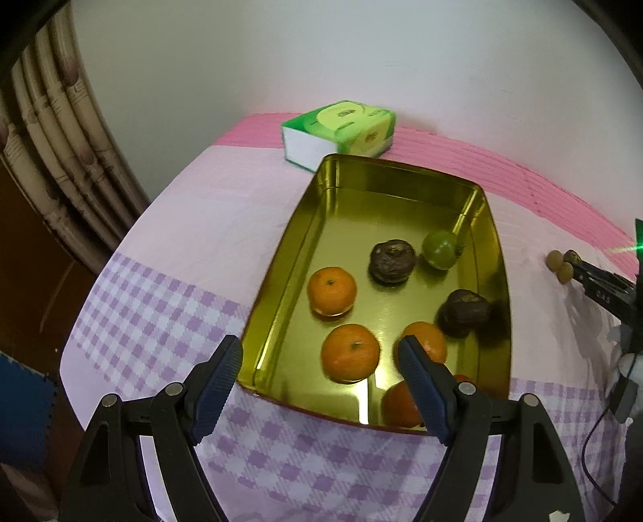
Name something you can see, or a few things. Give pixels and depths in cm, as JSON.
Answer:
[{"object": "tin", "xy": [281, 257], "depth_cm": 18.2}]

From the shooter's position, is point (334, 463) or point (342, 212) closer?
point (334, 463)

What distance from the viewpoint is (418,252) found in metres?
0.23

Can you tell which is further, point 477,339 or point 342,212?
point 342,212

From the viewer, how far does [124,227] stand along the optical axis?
813 millimetres

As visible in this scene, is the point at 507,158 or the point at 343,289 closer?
the point at 343,289

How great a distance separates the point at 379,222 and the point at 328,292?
0.362 feet

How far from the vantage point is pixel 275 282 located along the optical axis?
18.0cm

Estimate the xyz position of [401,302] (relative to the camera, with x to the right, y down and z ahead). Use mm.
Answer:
(69, 25, 201)

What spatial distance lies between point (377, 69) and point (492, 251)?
35.2 cm

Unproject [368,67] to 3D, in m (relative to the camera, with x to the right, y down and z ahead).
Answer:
(0.083, -0.349, 0.307)

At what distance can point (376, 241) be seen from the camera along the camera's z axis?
0.771 ft

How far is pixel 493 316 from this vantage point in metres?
0.16

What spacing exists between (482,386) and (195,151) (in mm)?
791

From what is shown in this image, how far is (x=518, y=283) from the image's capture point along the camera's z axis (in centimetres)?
20.3

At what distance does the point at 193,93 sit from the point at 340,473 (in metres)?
0.72

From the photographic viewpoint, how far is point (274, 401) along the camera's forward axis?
12.4 centimetres

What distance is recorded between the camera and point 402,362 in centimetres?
10.5
